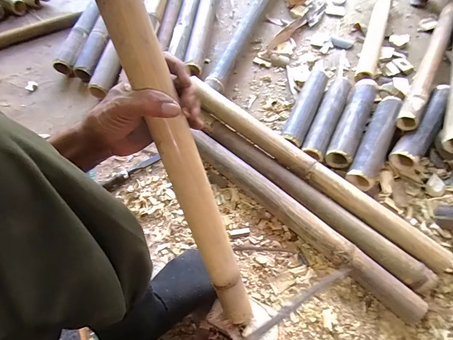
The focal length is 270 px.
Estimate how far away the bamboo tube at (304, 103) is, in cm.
71.9
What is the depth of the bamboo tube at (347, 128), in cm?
68.2
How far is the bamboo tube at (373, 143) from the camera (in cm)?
64.6
